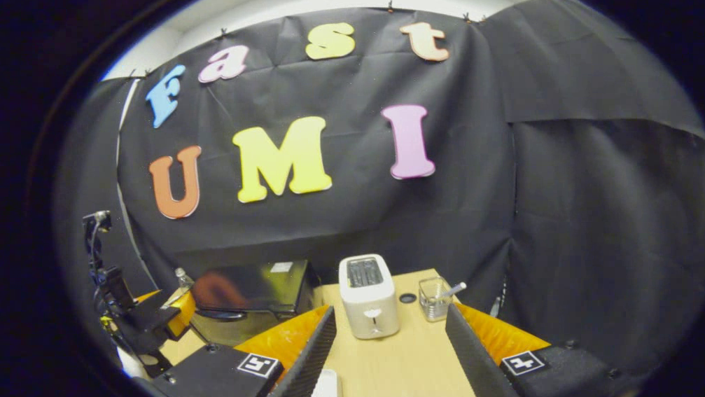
Input: need distance the surface at column 554, row 259 to the smooth wooden worktop @ column 393, row 384
No need to be exact.
Output: 736mm
Input: Which is farther out, the smooth wooden worktop @ column 393, row 384 or the surface at column 554, row 259?
Output: I think the surface at column 554, row 259.
Input: What depth would a depth sensor at the camera report for the surface at column 499, row 131? No need to be exact.
Output: Roughly 772mm.
Input: the surface at column 235, row 101 further from lens than the surface at column 237, row 269
Output: Yep
Input: Can you tell if the surface at column 239, row 92 is more than 500mm away from the camera?
Output: Yep
Input: Depth estimate for the surface at column 456, row 260, please. No need to be exact.
Output: The depth is 848mm.
Input: How far from the camera would you say the surface at column 448, row 73 is? No need to be exact.
Output: Roughly 735mm.
